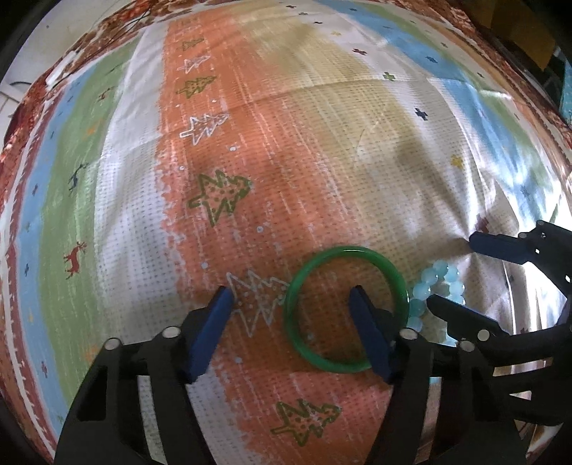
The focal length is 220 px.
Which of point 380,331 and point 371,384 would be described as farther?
point 371,384

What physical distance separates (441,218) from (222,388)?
181 mm

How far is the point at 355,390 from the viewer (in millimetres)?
100

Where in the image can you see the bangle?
(345, 309)

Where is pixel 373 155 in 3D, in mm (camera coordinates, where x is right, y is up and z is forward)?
(60, 58, 143)

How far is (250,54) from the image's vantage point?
0.179 meters

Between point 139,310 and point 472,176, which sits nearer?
point 139,310

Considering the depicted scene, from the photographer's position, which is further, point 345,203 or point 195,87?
point 195,87

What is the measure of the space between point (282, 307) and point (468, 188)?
0.579ft

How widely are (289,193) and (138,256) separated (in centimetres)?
10.6

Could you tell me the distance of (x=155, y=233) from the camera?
12.2 cm

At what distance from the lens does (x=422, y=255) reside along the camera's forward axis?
0.124 m

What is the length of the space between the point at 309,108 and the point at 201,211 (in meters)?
0.114

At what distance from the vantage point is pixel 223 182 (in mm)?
135

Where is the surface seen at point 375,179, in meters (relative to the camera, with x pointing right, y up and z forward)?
(0.058, 0.038, 0.138)

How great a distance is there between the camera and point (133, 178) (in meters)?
0.134

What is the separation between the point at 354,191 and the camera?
13.4cm

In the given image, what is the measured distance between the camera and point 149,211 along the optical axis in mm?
126
